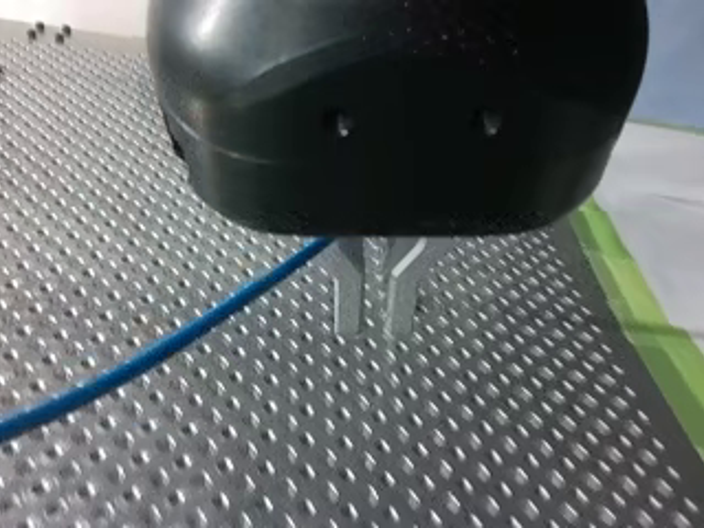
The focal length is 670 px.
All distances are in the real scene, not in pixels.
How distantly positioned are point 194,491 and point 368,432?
0.320 feet

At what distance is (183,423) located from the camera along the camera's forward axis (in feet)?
1.100

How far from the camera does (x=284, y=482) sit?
317 millimetres

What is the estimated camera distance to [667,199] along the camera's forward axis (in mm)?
687

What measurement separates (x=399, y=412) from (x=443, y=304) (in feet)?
0.369

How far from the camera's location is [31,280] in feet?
1.340

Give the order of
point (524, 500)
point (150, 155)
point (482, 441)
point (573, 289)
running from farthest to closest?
point (150, 155) → point (573, 289) → point (482, 441) → point (524, 500)

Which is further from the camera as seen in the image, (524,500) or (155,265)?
(155,265)

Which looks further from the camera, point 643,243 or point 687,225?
point 687,225

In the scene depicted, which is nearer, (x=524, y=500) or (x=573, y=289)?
(x=524, y=500)

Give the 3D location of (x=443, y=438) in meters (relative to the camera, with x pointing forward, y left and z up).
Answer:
(0.360, -0.049, -0.094)

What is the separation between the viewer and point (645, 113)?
3.020 feet

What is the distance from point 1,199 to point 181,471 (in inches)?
10.84

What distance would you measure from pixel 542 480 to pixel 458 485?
0.046 metres

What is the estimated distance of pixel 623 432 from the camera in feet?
1.273

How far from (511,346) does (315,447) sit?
0.532ft

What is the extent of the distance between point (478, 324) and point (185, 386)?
0.651ft

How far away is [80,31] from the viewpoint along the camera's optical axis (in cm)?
78.7

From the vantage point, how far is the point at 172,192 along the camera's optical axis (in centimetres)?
52.1

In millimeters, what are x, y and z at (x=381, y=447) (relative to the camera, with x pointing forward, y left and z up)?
(350, -16, -97)

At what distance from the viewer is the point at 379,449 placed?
0.348m

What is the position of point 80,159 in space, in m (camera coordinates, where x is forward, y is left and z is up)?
(0.540, 0.221, 0.085)

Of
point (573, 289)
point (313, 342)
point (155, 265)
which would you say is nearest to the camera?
point (313, 342)
